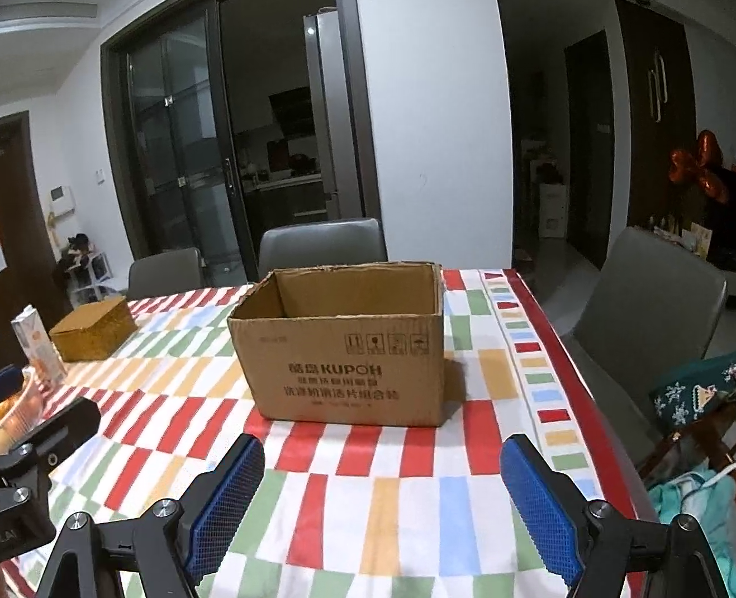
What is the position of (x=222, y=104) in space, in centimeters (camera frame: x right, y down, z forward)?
(-74.1, -101.2, 144.3)

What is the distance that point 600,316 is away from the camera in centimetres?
73.0

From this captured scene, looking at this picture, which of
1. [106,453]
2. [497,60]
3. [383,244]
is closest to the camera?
[106,453]

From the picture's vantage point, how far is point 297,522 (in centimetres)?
27.9

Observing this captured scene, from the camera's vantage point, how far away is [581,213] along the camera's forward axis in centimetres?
283.9

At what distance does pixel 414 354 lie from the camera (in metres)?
0.33

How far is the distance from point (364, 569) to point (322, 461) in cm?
13.9

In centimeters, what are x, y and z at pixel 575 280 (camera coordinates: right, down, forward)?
(161.5, -18.8, 235.5)

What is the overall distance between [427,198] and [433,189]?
0.05 meters

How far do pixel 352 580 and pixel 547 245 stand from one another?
138.07 inches

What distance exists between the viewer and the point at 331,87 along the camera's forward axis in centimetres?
143.8

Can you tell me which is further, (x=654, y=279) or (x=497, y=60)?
(x=497, y=60)

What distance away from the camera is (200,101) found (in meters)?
1.46

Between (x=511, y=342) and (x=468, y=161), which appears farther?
(x=468, y=161)

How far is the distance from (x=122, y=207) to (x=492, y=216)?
81.33 inches

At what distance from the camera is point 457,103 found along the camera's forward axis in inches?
48.97

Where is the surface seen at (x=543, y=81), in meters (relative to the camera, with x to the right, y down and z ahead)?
(1.754, -2.336, 2.717)

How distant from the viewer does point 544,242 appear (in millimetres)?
3191

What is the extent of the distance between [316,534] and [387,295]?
309 millimetres

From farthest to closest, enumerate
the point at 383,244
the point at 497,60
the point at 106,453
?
the point at 497,60, the point at 383,244, the point at 106,453

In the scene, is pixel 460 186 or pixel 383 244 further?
pixel 460 186

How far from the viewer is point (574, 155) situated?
279.9 centimetres

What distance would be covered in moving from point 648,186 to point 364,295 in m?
2.51
